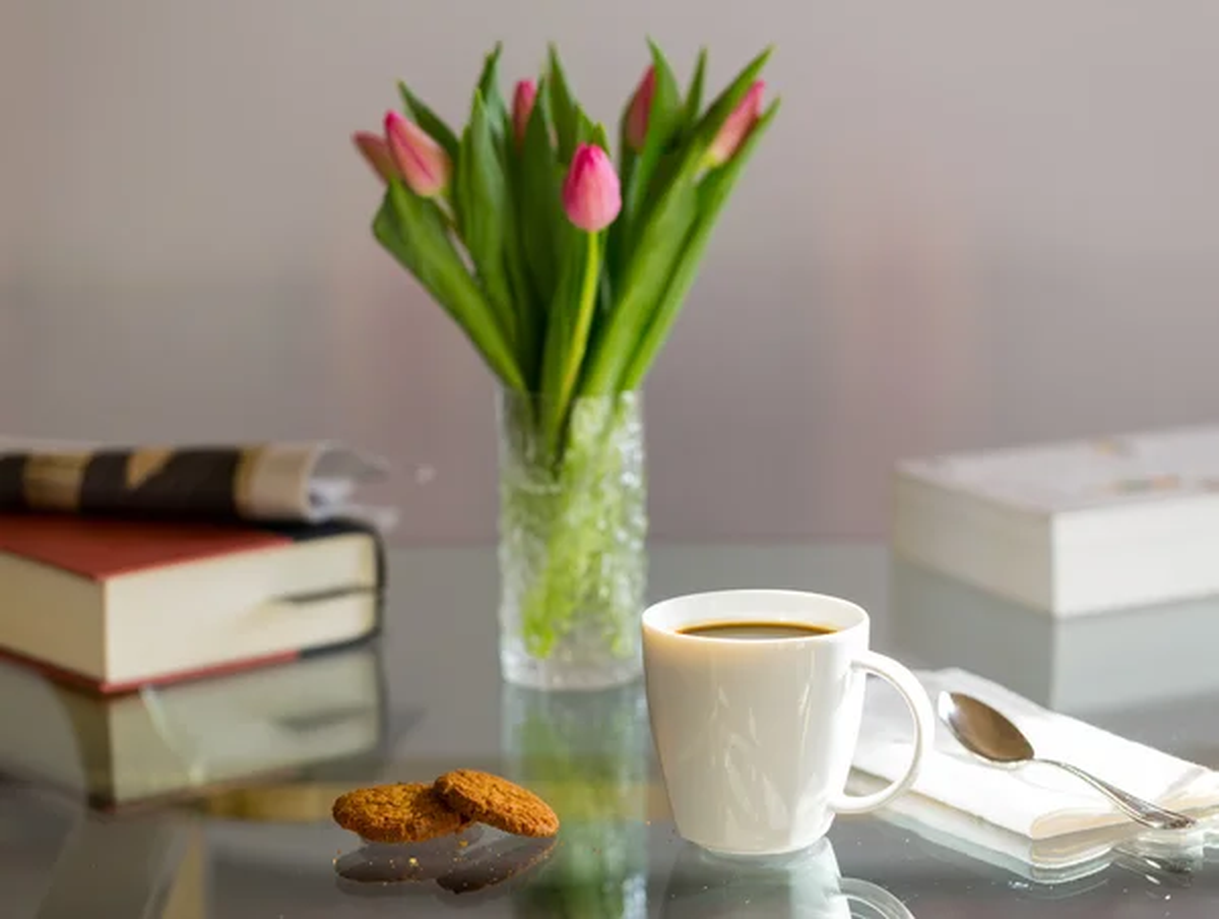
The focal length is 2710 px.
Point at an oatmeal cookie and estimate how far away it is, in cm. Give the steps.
Location: (397, 814)
Opposite edges: (332, 810), (468, 820)
Span in the image = √((468 − 332)² + (820 − 810)²) = 136 px
Physical span ≈ 5.4 cm
Depth = focal length × physical span ÷ span in the image = 2710 × 5.4 ÷ 136 = 107.6 cm
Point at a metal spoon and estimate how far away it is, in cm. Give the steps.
Location: (1020, 753)
Opposite edges: (937, 706), (1185, 828)
Span in the image = √((1185 − 937)² + (828 − 706)²) = 276 px
Physical span ≈ 11.5 cm
Depth = focal length × physical span ÷ span in the image = 2710 × 11.5 ÷ 276 = 112.9 cm
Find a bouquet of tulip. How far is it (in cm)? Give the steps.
Location: (563, 283)
Opposite edges: (545, 655), (557, 57)
Span in the image = √((557 − 545)² + (655 − 57)²) = 598 px
Physical span ≈ 27.5 cm
Depth = focal length × physical span ÷ span in the image = 2710 × 27.5 ÷ 598 = 124.6 cm
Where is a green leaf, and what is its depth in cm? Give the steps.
Location: (657, 244)
Opposite edges: (596, 391), (766, 49)
Span in the image = √((766 − 596)² + (391 − 49)²) = 382 px
Physical span ≈ 17.3 cm
Depth = focal length × physical span ÷ span in the image = 2710 × 17.3 ÷ 382 = 122.7 cm
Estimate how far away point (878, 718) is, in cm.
115.9
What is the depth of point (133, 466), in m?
1.40
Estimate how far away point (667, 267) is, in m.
1.24
